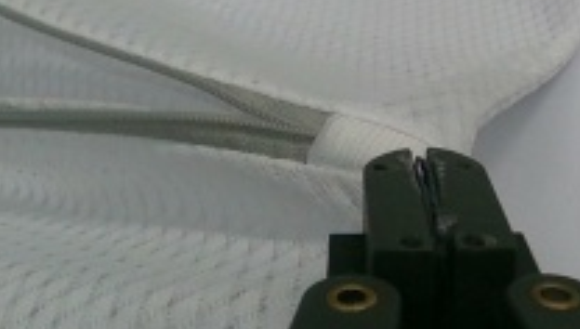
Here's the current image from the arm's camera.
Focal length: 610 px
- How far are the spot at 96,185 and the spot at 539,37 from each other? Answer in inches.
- Roughly 7.6 inches in a straight line.
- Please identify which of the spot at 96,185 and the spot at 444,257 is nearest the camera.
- The spot at 444,257.
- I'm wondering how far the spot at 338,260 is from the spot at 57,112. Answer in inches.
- Looks like 6.6 inches.
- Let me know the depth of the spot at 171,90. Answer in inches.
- It's about 9.3 inches away.
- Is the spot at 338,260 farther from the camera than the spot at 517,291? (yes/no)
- Yes
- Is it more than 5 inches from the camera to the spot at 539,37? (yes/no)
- Yes
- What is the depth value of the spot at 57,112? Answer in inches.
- Roughly 9.0 inches from the viewpoint.
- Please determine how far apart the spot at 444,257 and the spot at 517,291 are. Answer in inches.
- I'd say 0.5 inches.
